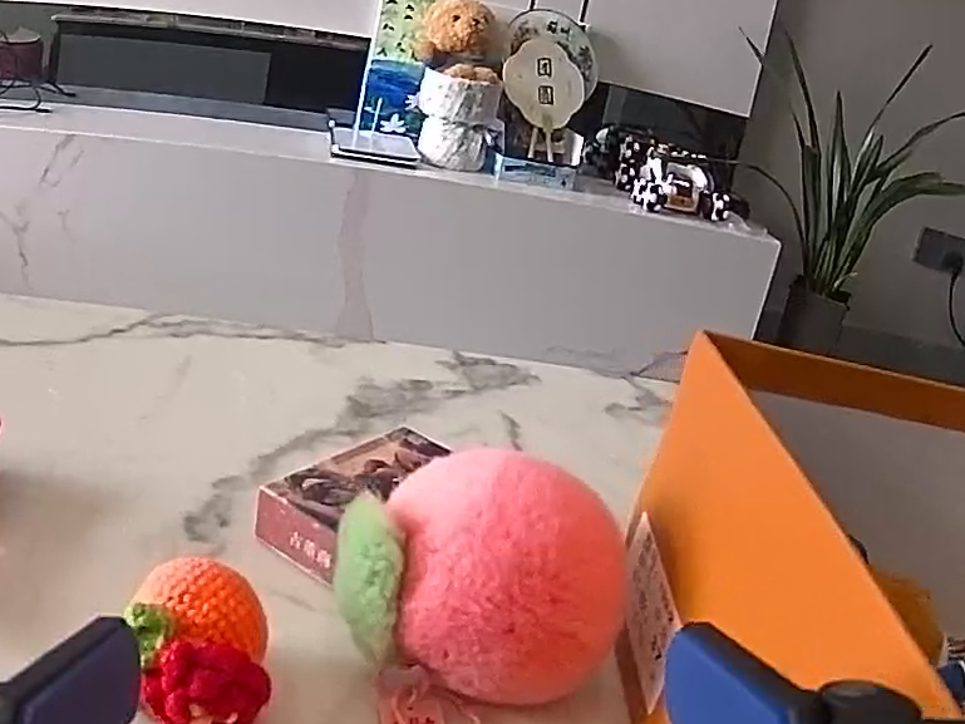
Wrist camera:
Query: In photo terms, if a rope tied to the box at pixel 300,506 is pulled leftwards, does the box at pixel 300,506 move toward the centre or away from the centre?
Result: away from the centre
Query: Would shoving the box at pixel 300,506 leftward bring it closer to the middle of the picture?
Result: no
